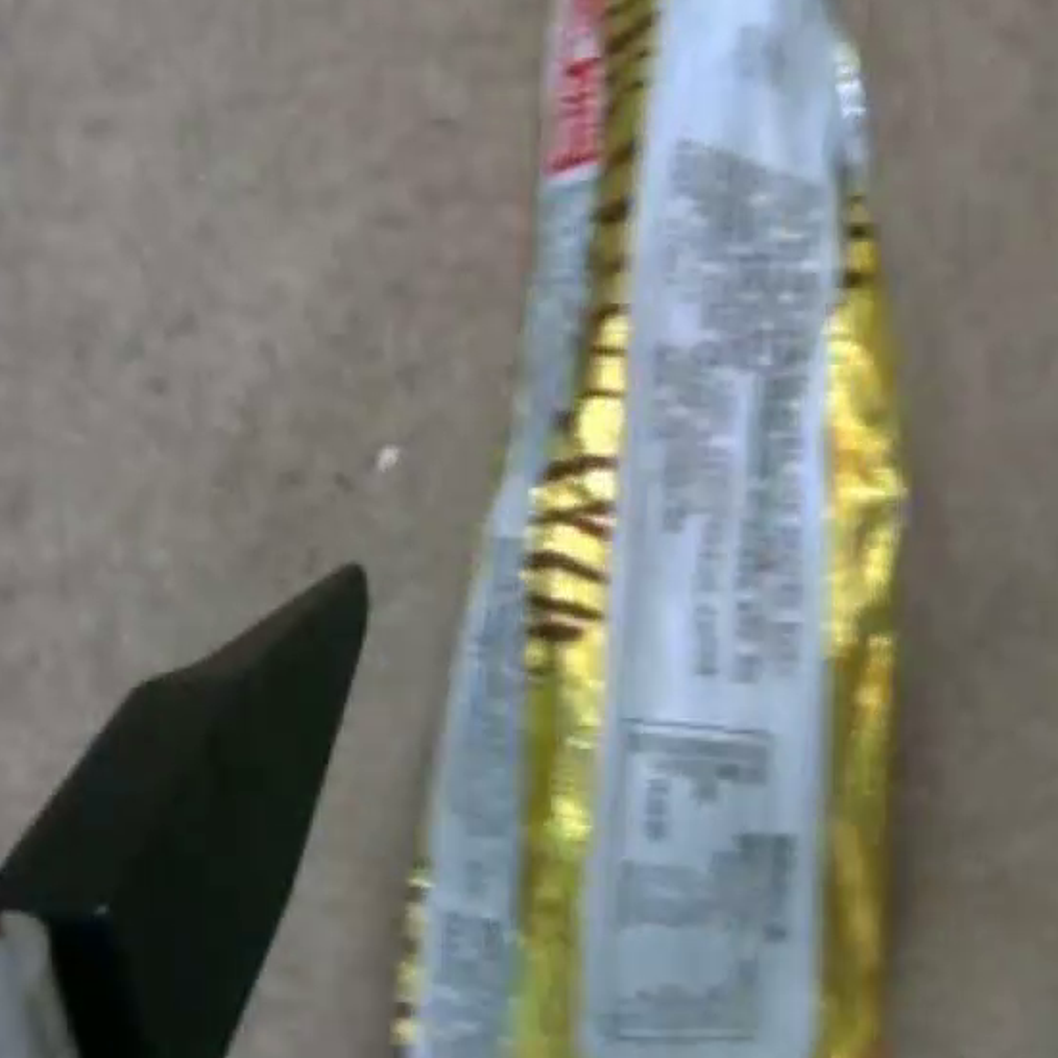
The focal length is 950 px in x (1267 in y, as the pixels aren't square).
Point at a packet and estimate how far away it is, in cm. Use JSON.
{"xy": [644, 968], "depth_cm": 12.6}
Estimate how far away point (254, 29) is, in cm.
17.0
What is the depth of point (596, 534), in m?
0.13
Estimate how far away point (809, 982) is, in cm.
12.9
